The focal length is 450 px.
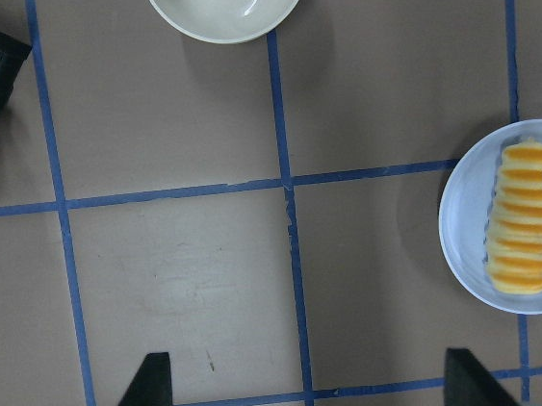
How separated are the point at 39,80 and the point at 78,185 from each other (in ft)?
0.374

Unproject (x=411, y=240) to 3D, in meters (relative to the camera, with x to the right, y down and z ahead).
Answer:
(0.151, 0.040, 0.480)

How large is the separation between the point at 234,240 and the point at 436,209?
21.8cm

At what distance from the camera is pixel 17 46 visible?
17.47 inches

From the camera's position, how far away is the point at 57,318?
0.488 m

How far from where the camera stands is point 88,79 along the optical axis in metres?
0.459

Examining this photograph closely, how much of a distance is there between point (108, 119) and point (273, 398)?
13.88 inches

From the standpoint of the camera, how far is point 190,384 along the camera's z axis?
0.497 m

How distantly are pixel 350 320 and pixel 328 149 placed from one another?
0.618 ft

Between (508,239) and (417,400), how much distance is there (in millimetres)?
207

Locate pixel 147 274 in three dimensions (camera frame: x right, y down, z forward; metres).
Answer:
(-0.133, 0.078, 0.483)

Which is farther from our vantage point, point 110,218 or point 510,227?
point 110,218

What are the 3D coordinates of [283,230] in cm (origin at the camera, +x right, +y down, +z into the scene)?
(1.3, 2.9, 47.8)

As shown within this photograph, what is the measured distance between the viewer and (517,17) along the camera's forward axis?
454 mm

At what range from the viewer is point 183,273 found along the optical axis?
483 millimetres

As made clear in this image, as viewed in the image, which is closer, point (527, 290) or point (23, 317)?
point (527, 290)

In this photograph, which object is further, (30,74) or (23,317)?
(23,317)

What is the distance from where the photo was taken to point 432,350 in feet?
1.621

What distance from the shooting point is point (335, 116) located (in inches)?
18.30

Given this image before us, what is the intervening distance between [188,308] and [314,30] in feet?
1.058

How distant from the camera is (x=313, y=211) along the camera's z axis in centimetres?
47.6
